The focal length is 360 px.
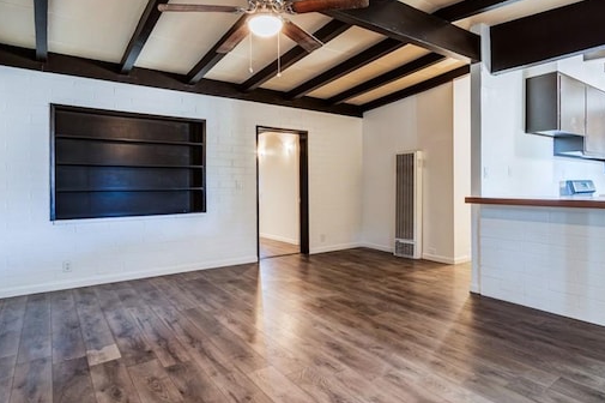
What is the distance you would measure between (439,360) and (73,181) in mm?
4129

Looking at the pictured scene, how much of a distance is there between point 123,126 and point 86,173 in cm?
71

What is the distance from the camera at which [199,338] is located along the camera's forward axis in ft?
9.17

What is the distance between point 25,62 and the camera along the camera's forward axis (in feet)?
12.1

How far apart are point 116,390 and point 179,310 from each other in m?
1.30

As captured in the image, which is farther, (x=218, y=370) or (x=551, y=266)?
(x=551, y=266)

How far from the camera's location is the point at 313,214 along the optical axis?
6.08 meters

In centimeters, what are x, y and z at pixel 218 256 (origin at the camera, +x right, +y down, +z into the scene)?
(-119, 76, 511)

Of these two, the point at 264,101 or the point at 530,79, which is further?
the point at 264,101

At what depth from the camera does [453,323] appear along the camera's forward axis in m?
3.12

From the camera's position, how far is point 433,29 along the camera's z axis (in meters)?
3.41

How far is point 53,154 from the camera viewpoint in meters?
3.85

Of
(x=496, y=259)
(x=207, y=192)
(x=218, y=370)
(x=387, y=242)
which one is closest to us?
(x=218, y=370)

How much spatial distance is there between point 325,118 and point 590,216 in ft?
13.1

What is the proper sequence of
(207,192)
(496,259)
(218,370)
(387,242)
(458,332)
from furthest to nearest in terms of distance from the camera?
(387,242) > (207,192) > (496,259) > (458,332) > (218,370)

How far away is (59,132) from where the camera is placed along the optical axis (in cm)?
401

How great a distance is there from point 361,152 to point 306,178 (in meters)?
1.31

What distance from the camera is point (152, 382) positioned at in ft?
7.23

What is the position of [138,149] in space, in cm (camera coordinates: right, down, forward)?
(-209, -67, 450)

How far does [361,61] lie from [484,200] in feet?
6.85

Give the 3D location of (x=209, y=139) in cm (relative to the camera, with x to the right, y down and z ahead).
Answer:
(-130, -86, 494)

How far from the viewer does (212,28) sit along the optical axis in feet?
11.2

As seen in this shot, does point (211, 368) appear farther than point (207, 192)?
No
